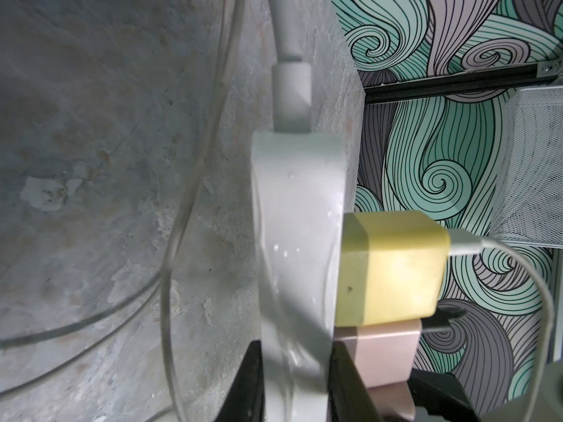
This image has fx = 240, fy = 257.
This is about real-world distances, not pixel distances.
- point-to-point distance the spot at pixel (315, 336)–the spot at pixel (239, 45): 0.214 m
- the spot at pixel (524, 354) → the spot at pixel (187, 32) length: 0.755 m
- the spot at pixel (555, 294) observed depth: 0.431 m
